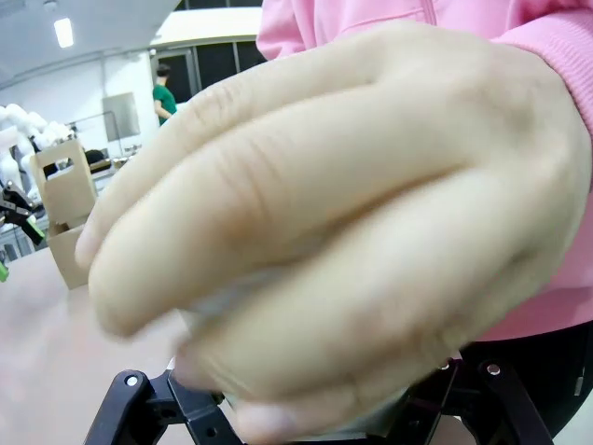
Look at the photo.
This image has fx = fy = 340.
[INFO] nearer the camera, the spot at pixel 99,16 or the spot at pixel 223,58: The spot at pixel 99,16
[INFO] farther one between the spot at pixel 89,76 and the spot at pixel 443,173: The spot at pixel 89,76
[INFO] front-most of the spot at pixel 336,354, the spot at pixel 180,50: The spot at pixel 336,354
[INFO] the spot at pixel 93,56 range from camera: 4.7 meters
